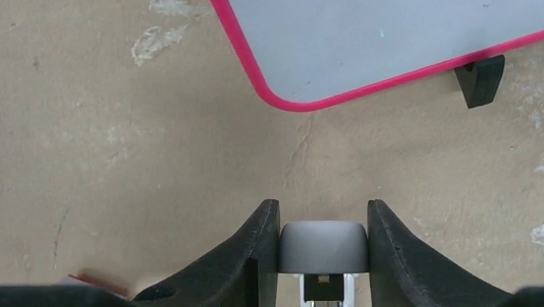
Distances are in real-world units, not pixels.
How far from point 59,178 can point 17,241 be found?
1.78 inches

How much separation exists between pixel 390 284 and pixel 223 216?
0.538 ft

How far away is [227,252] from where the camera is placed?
3.92 inches

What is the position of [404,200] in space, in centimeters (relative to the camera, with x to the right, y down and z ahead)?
(7.3, 2.6, 23.5)

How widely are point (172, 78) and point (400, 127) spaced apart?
0.406ft

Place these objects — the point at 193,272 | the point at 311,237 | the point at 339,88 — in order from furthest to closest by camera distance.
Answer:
the point at 339,88, the point at 311,237, the point at 193,272

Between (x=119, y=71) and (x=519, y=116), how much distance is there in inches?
8.41

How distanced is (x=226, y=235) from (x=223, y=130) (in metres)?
0.058

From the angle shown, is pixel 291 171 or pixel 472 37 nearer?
pixel 472 37

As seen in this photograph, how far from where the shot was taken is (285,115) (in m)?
0.237

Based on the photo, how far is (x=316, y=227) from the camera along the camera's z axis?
0.134 m

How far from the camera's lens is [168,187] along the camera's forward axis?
0.251 metres

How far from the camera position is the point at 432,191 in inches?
9.16

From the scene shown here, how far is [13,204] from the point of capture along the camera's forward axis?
0.263m

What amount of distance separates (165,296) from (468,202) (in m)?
0.201

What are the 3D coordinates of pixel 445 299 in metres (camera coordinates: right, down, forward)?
(0.027, 0.023, 0.065)

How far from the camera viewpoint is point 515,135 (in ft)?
0.732

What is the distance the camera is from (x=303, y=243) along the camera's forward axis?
0.434 ft

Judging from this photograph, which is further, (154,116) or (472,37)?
(154,116)

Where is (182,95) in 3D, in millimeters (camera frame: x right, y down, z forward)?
(-46, -31, 243)

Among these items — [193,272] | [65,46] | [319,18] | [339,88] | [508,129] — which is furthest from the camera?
[65,46]

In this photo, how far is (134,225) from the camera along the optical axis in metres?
0.256
